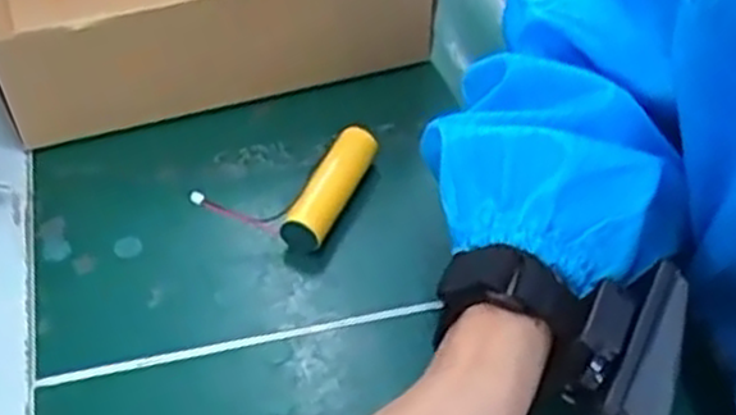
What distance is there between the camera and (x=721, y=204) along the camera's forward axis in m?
0.33

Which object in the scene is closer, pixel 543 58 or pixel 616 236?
pixel 616 236

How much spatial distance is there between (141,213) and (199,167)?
0.04 metres

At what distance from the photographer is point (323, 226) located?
17.29 inches

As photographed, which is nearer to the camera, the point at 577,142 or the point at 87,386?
the point at 577,142

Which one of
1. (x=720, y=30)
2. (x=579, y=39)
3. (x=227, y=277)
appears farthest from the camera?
(x=227, y=277)

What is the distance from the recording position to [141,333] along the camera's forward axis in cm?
41.1

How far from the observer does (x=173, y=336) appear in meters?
0.41

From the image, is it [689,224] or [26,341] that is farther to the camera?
[26,341]

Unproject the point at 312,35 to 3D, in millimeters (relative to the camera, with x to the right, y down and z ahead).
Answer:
(-29, -92, 490)

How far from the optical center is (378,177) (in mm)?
478

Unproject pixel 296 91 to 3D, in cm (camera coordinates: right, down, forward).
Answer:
(-4.1, -6.6, 52.0)

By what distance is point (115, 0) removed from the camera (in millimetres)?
610

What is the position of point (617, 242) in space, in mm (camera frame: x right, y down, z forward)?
(94, 13, 338)

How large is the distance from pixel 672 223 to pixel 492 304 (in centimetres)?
10.2

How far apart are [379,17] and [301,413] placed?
0.743 feet

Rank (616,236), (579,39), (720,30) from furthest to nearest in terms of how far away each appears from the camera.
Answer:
(579,39), (616,236), (720,30)

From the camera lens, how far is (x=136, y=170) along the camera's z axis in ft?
1.59

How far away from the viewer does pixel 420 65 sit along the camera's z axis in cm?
53.4

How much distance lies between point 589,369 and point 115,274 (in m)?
0.24

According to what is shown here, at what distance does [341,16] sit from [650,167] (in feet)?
0.68

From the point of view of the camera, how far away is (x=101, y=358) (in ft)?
1.32

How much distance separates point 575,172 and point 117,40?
24.2 cm
